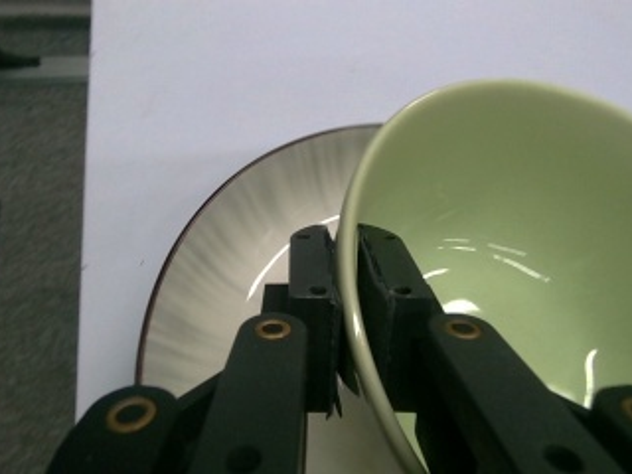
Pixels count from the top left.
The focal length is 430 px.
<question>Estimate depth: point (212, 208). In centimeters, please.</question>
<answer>About 13.7cm</answer>
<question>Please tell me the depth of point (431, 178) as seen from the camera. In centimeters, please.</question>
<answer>About 12.3cm</answer>
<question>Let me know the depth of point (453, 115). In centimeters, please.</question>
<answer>About 10.3cm</answer>
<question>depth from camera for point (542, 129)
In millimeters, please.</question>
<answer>About 112mm</answer>
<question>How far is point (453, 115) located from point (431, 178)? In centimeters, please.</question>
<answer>About 2.4cm</answer>
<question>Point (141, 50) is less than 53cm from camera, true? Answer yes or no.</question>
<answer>Yes</answer>
